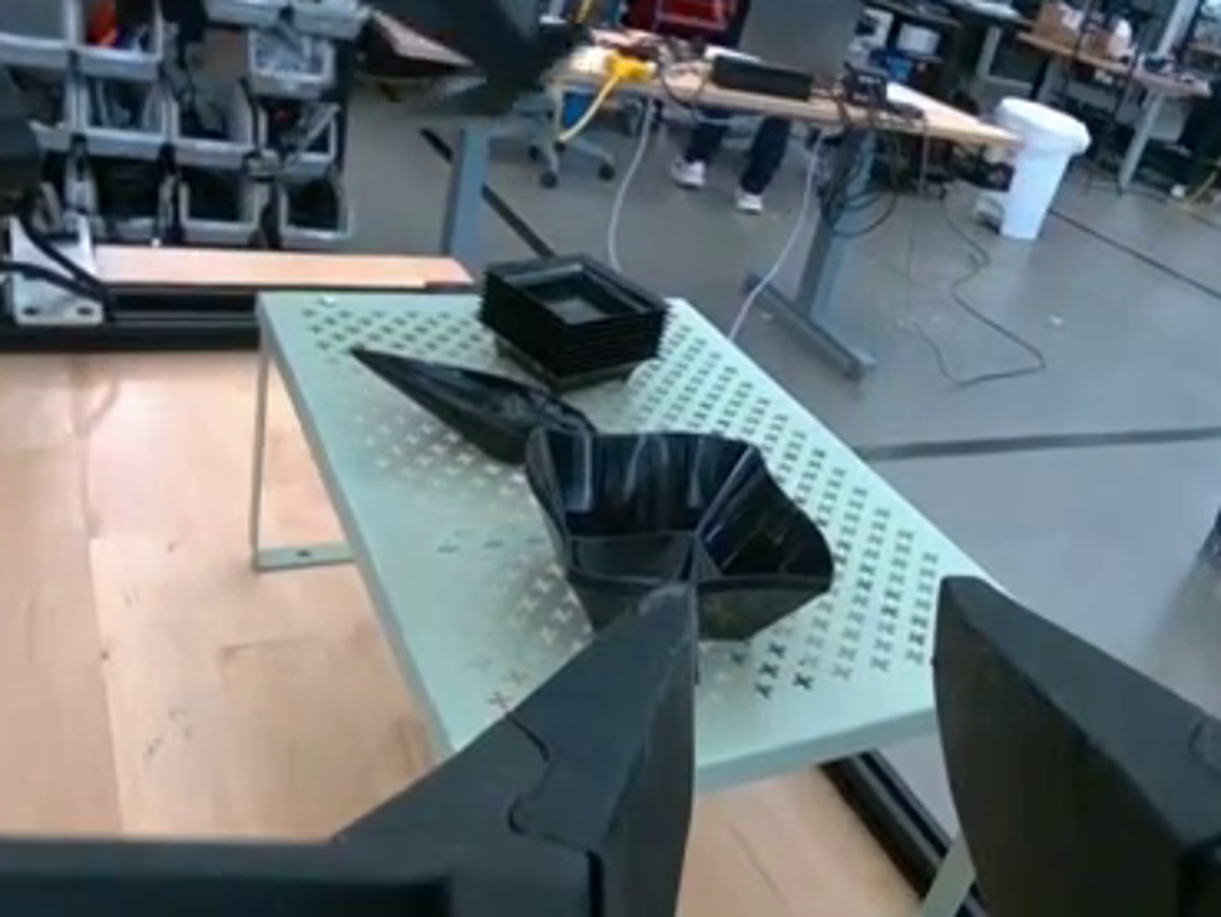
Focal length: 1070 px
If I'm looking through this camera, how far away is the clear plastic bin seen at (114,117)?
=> 2095 mm, roughly.
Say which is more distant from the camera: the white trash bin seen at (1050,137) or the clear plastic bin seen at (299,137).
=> I'd go with the white trash bin.
